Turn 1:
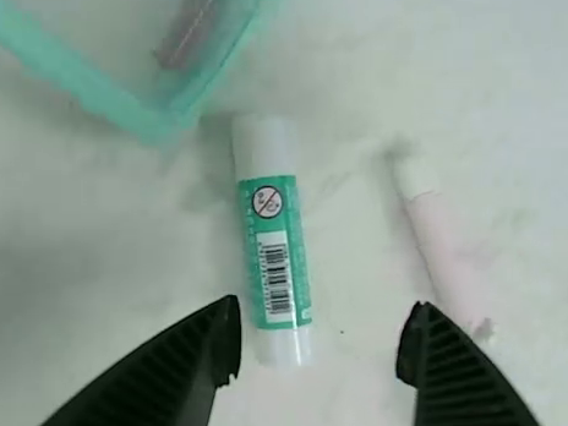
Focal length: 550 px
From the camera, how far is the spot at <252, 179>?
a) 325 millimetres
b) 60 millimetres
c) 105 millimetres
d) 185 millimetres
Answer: d) 185 millimetres
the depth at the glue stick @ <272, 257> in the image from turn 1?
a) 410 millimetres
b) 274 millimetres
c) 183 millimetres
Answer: c) 183 millimetres
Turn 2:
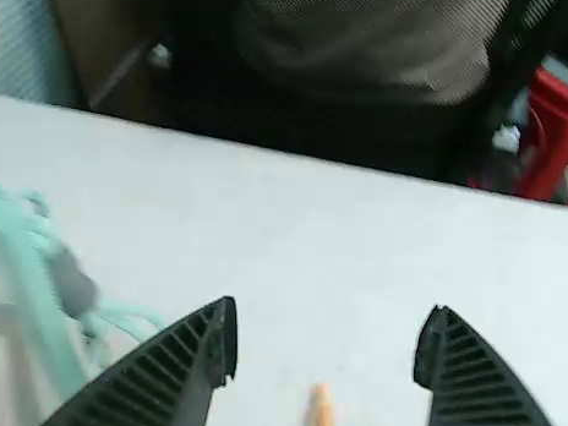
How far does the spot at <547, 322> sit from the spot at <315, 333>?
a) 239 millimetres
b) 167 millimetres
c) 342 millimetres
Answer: b) 167 millimetres
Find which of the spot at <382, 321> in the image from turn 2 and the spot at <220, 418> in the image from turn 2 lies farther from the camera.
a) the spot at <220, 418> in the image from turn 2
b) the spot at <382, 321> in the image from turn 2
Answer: b) the spot at <382, 321> in the image from turn 2
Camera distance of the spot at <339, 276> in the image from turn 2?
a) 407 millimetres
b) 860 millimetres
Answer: a) 407 millimetres
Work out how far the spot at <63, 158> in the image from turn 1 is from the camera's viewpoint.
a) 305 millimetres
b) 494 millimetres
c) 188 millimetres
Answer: c) 188 millimetres
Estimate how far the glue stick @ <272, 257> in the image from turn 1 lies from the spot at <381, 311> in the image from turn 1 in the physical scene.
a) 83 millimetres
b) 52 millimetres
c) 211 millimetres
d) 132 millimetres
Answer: b) 52 millimetres
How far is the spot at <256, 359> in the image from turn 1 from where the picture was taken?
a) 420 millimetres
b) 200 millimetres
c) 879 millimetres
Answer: b) 200 millimetres
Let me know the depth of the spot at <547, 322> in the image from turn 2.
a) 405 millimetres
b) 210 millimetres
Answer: a) 405 millimetres
